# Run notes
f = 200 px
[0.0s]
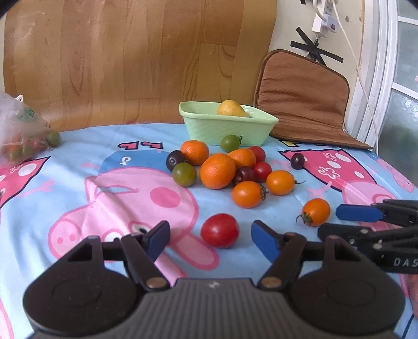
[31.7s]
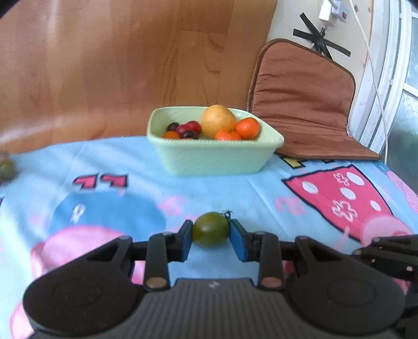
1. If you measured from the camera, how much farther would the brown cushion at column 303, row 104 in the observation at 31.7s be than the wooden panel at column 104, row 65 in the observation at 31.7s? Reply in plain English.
With the wooden panel at column 104, row 65 in the observation at 31.7s set to zero depth, the brown cushion at column 303, row 104 in the observation at 31.7s sits at 6.1 inches.
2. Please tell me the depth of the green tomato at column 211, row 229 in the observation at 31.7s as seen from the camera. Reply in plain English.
The green tomato at column 211, row 229 in the observation at 31.7s lies at roughly 5.3 inches from the camera.
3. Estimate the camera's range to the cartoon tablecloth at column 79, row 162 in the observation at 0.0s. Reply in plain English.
The scene depth at the cartoon tablecloth at column 79, row 162 in the observation at 0.0s is 9.2 inches.
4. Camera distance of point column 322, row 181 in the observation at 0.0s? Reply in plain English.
Point column 322, row 181 in the observation at 0.0s appears at a camera distance of 10.1 inches.
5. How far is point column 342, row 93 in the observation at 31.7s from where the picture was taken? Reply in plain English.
Point column 342, row 93 in the observation at 31.7s lies at roughly 17.0 inches from the camera.
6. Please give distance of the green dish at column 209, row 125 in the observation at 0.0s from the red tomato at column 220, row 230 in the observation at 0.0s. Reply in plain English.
The red tomato at column 220, row 230 in the observation at 0.0s lies at a distance from the green dish at column 209, row 125 in the observation at 0.0s of about 7.6 inches.
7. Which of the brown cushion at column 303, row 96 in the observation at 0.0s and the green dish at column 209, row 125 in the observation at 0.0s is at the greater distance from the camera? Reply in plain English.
Between the brown cushion at column 303, row 96 in the observation at 0.0s and the green dish at column 209, row 125 in the observation at 0.0s, the more distant from the lens is the brown cushion.
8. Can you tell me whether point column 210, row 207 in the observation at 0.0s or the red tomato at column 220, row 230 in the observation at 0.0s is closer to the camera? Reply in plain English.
For point column 210, row 207 in the observation at 0.0s versus the red tomato at column 220, row 230 in the observation at 0.0s, closer to the camera is the red tomato at column 220, row 230 in the observation at 0.0s.
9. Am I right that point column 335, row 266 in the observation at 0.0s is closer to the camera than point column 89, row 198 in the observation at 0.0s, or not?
Yes.
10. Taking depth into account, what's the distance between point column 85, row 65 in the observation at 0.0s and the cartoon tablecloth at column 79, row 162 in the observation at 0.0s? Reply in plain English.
Measured in 3D, the distance from point column 85, row 65 in the observation at 0.0s to the cartoon tablecloth at column 79, row 162 in the observation at 0.0s is 11.1 inches.
